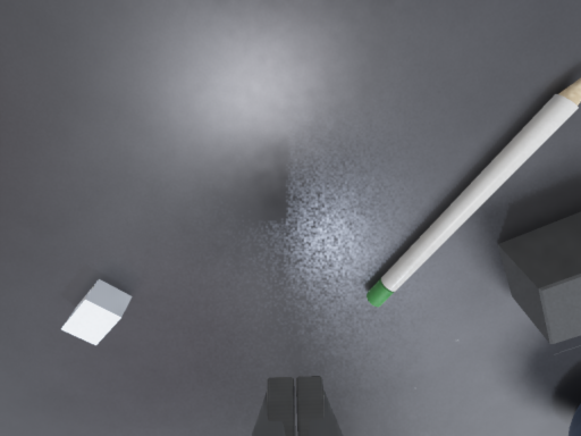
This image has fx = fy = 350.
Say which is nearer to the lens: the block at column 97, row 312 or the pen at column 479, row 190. the pen
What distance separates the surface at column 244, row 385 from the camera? 0.209 m
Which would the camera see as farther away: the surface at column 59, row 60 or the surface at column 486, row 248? the surface at column 486, row 248
